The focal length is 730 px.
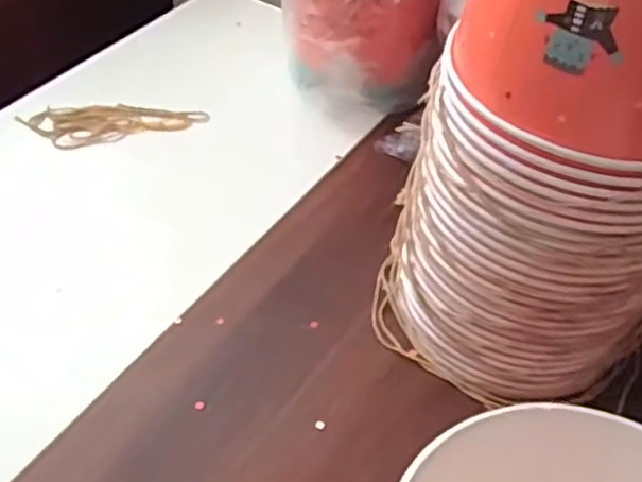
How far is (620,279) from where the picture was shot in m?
0.409

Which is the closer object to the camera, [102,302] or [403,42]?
[403,42]

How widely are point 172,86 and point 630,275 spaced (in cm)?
53.3

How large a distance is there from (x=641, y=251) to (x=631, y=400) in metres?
0.229

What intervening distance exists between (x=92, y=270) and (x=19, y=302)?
2.93 inches

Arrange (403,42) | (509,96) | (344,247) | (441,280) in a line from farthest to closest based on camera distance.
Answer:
(403,42) → (344,247) → (441,280) → (509,96)

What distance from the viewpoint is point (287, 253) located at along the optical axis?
1.868 ft

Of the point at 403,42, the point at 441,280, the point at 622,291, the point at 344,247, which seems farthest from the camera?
the point at 403,42

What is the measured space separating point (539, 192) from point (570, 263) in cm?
4.9

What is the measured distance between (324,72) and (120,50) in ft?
0.766

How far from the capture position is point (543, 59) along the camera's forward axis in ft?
1.130

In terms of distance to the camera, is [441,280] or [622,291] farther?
[441,280]

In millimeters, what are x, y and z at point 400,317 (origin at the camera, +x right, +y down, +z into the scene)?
(58, 56, 531)

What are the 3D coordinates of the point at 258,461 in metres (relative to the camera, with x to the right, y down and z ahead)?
(-0.038, 0.133, 0.443)

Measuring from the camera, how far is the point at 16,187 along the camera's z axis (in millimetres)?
659

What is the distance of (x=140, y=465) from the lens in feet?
1.425

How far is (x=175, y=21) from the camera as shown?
815 millimetres

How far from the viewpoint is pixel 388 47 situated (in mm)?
656

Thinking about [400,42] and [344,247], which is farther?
[400,42]

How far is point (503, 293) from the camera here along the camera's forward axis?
0.437m

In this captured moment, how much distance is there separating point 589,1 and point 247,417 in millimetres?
307

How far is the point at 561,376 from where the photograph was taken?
0.472m

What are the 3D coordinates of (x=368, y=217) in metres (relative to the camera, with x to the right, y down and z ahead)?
(0.039, -0.020, 0.606)
